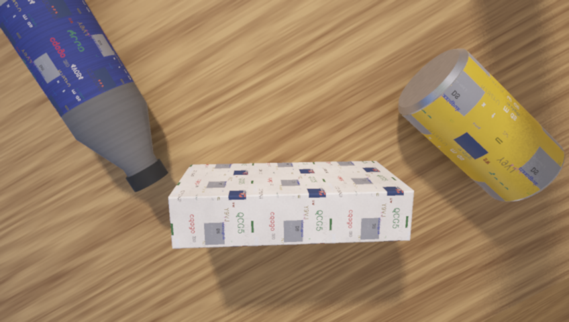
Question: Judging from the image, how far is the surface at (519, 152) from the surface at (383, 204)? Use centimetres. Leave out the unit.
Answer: 11.4

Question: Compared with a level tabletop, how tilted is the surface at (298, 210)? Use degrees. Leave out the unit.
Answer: 0

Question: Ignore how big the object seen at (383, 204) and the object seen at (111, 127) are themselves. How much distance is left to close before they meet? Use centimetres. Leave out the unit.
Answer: 1.3

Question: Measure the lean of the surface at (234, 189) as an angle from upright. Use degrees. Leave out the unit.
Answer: 0

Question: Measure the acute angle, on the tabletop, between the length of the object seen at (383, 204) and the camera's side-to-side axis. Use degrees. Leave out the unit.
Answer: 0

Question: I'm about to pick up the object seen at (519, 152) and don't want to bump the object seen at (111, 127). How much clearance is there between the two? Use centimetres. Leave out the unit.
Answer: 19.3

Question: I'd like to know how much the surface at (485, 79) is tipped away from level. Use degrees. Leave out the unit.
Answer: 40

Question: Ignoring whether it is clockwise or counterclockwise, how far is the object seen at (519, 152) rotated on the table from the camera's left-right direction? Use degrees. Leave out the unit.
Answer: 40

